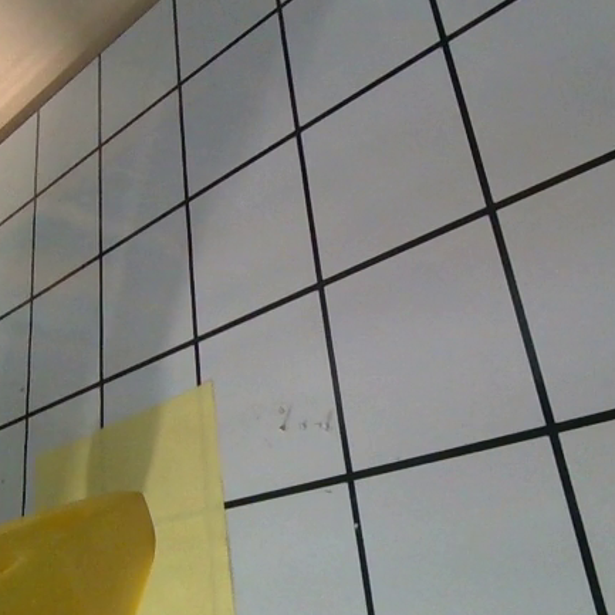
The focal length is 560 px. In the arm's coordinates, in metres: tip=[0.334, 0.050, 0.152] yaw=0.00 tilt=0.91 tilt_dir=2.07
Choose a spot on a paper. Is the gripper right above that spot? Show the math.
Paper: at (175, 503)
Spot straight below the gripper: (600, 496)
Gap right in the picture ≈ -0.240 m
Gap up in the picture ≈ -0.002 m
Picture right, in the arm's axes = (cos(yaw), sin(yaw)) = (cos(0.00), sin(0.00)) = (1.000, 0.000)
Picture up, in the arm's axes = (-sin(yaw), cos(yaw)) = (0.000, 1.000)
Move = gap right × picture right + gap up × picture up = -0.240 × (1.000, 0.000) + (-0.002) × (0.000, 1.000) = (-0.240, -0.002) m
Target = tip + move = (0.334, 0.050) + (-0.240, -0.002) = (0.094, 0.048) m
Distance to move = √((-0.240)² + (-0.002)²) = 0.240 m
Lined up (within 0.02 m)? 0.240 ≥ 0.02, so no
